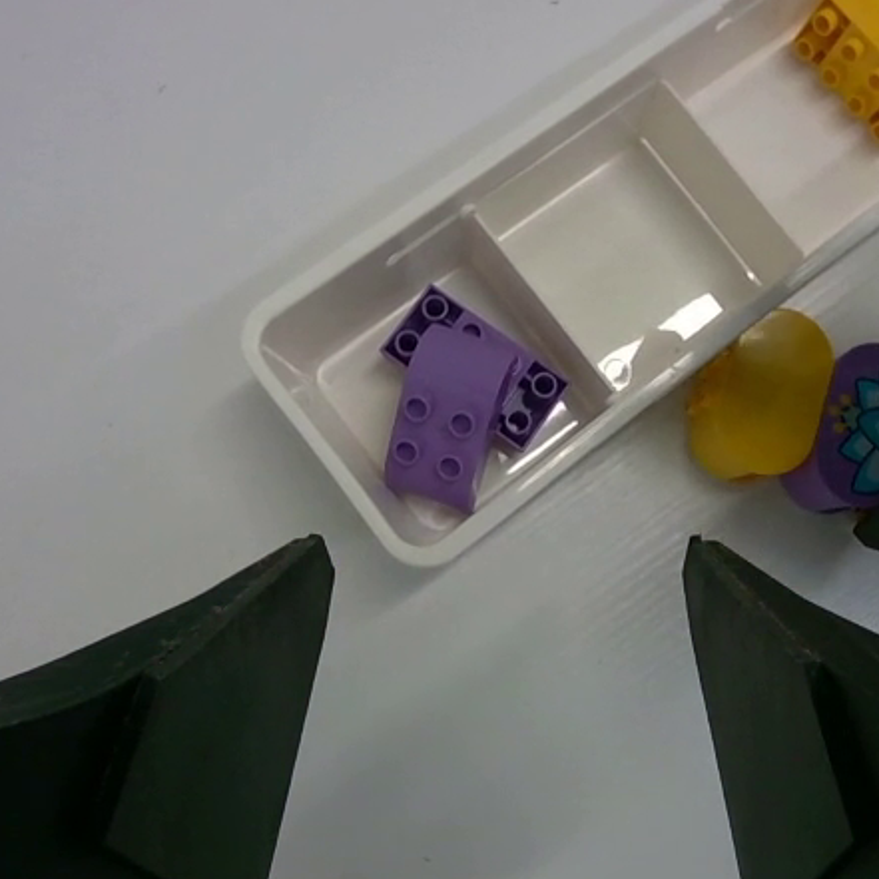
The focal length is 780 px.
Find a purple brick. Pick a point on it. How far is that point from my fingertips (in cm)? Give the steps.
Where the fingertips would meet: pixel (504, 557), depth ≈ 14.9 cm
Purple brick: pixel (459, 373), depth ≈ 25.8 cm
Forward = object depth − fingertip depth = 25.8 − 14.9 = 10.9 cm
Right of the fingertips ≈ -2.0 cm
Down from the fingertips ≈ -4.7 cm
Total distance = √(forward² + right² + down²) = √(10.9² + (-2.0)² + (-4.7)²) = 12.0 cm
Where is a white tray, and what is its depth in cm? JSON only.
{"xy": [658, 200], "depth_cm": 31.5}
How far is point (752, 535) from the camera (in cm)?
30.6
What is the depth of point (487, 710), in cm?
28.8
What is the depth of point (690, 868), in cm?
28.9
